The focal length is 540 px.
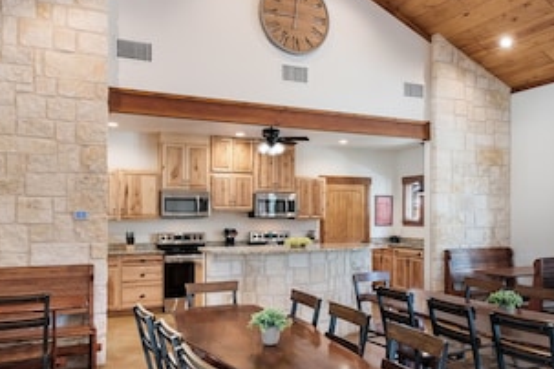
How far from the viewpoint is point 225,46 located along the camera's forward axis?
6038mm

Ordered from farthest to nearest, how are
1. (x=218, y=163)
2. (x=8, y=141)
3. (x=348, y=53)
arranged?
1. (x=218, y=163)
2. (x=348, y=53)
3. (x=8, y=141)

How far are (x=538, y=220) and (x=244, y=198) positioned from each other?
4.03m

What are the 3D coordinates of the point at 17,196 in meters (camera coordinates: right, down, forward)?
(-2.16, 0.11, 4.78)

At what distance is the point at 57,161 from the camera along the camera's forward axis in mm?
4890

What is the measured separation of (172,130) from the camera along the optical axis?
6956 mm

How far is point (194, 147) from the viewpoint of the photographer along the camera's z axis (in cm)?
759

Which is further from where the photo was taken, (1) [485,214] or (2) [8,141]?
(1) [485,214]

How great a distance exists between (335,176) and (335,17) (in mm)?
3063

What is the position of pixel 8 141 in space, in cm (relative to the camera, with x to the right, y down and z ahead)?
(-222, -34, 477)

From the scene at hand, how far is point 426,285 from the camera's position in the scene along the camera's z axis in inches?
266

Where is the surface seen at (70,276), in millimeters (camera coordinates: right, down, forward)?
(-1761, 808, 4810)

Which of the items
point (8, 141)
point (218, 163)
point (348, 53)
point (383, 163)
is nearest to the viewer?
point (8, 141)

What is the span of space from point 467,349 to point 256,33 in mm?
4110

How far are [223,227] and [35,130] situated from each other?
146 inches

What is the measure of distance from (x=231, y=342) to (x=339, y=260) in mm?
3833

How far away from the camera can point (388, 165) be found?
9400mm

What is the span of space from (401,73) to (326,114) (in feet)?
3.96

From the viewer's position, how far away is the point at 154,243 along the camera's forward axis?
7780mm

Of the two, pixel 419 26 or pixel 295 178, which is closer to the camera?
pixel 419 26

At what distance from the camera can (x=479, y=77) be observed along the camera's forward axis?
23.5 feet

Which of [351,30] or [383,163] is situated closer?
[351,30]

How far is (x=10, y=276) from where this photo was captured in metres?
4.66
